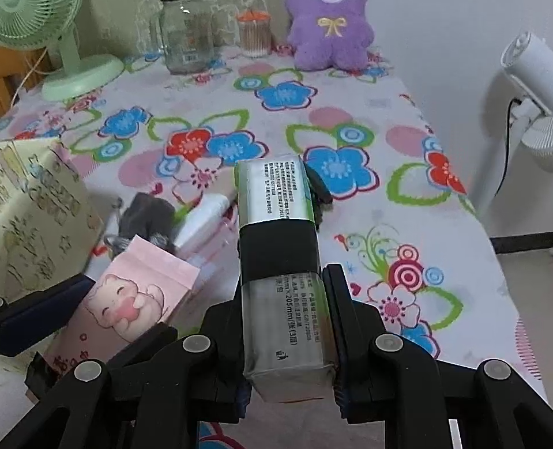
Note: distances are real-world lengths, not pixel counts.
Operator: How far would I have to move to get from point (204,8) to point (414,389) in a straight line? Tell me briefly.
Robot: Around 0.573 m, point to point.
Operator: Point (310,365) is how far from the camera? Tell me briefly.
Robot: 0.076 m.
Operator: What is the distance between the camera and point (23,285)? Tell me briefly.
Robot: Maybe 0.183 m.
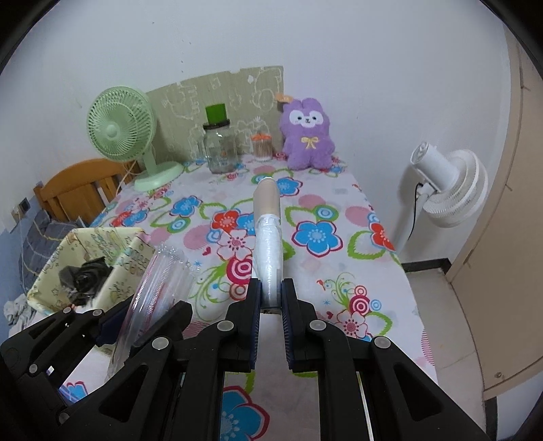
Operator: How far would I have to move to get from point (386,321) to point (277,277) in a straight line? Tell me briefly.
Robot: Around 0.180 m, point to point.
Operator: Point (98,296) is how far from the camera? Tell me briefly.
Robot: 0.144 m.
Operator: What is the distance between the camera and point (392,139)? Tell me briefly.
Robot: Maybe 0.575 m.
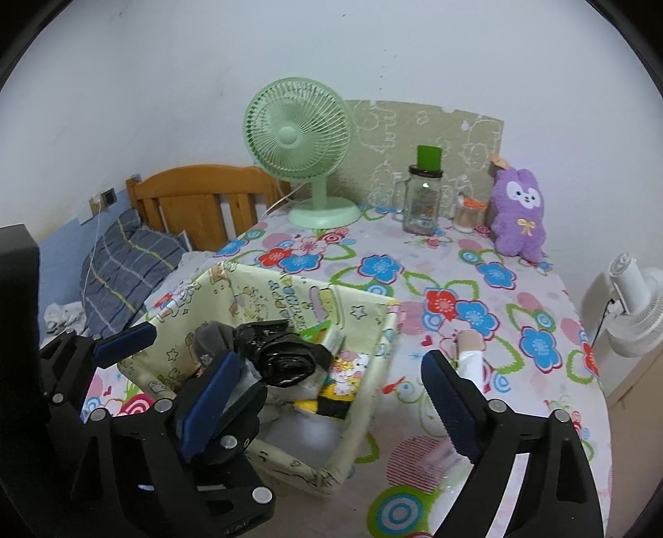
Operator: How far would I have to move to get from point (418,347) to point (524,198) in a straight line? Tell me briefly.
Robot: Around 0.419 m, point to point.
Operator: Point (524,198) is how far from the camera? Tell me briefly.
Robot: 0.403 m.
Operator: What is the distance between the camera and point (196,296)? Tell me briefly.
Robot: Maybe 0.235 m.
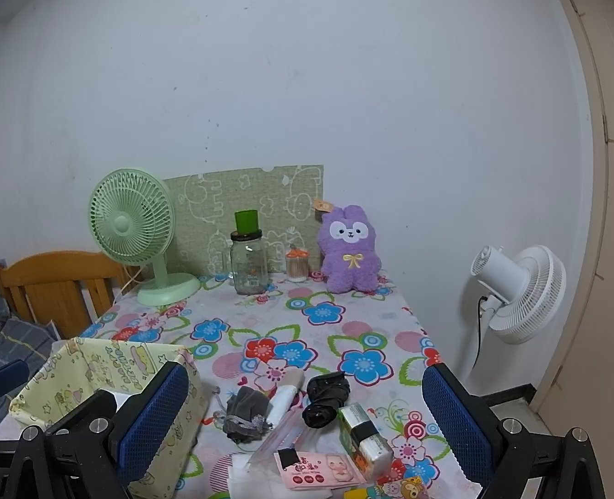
Operator: How far would I have to move to get from point (259,52) to point (369,433) in a straight line? Tell me briefly.
Robot: Around 0.812 m, point to point.
Operator: Point (187,198) is how far from the camera? Tell me briefly.
Robot: 0.713 m.
Operator: What is the distance between the camera and point (259,52)? Tell me briefly.
Robot: Maybe 0.606 m.
